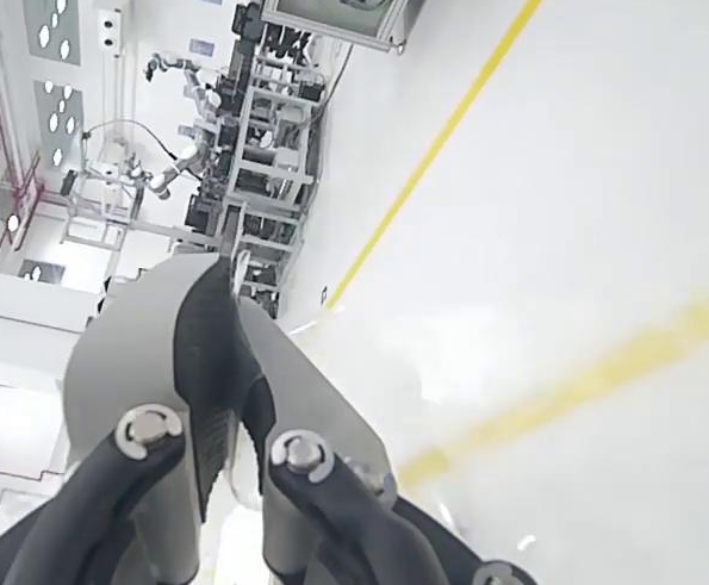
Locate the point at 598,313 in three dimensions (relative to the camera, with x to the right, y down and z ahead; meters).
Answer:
(0.610, 0.056, 1.584)

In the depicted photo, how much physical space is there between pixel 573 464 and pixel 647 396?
0.27 meters

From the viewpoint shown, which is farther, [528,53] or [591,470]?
[528,53]

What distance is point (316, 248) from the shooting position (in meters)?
4.60

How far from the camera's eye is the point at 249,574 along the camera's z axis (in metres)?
1.75

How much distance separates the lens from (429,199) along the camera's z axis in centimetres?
273.3

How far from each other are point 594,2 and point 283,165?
3.55 m

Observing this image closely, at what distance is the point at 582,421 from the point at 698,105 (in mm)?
780

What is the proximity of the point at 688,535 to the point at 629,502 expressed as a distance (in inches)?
6.06

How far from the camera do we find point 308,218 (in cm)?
512.8

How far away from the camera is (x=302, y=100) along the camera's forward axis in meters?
5.24

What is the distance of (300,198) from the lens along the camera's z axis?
17.510 feet

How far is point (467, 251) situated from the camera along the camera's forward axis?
2.31 meters

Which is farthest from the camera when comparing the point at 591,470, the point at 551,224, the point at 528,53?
the point at 528,53

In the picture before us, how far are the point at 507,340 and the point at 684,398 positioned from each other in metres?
0.67

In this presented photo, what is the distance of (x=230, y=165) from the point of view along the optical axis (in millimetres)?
4930

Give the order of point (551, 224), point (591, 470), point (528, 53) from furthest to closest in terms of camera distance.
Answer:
point (528, 53) > point (551, 224) > point (591, 470)

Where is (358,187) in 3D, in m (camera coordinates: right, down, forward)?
(0.019, -0.691, 3.866)

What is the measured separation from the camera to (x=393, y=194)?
3.19 metres

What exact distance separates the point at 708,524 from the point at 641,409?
0.931 ft

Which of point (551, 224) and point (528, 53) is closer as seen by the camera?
point (551, 224)

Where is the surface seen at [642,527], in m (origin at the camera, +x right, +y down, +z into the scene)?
(0.604, 0.496, 1.306)
